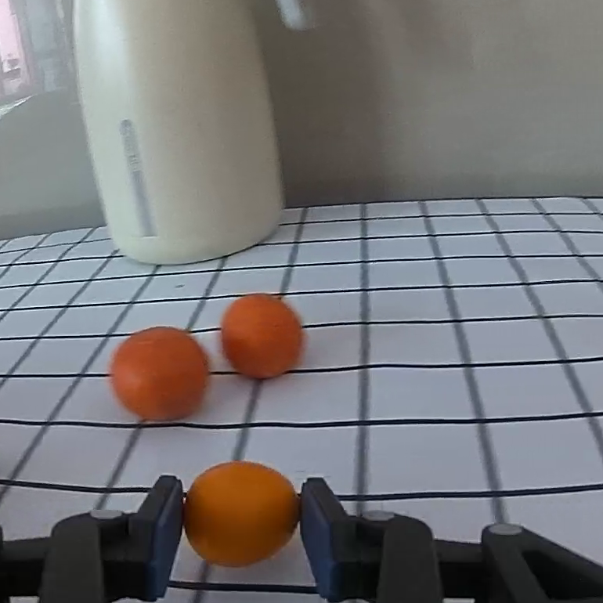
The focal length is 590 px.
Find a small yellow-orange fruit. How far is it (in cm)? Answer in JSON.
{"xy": [241, 512], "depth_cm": 12.8}
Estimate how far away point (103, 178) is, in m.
0.386
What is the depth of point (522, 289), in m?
0.298
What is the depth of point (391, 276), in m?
0.335
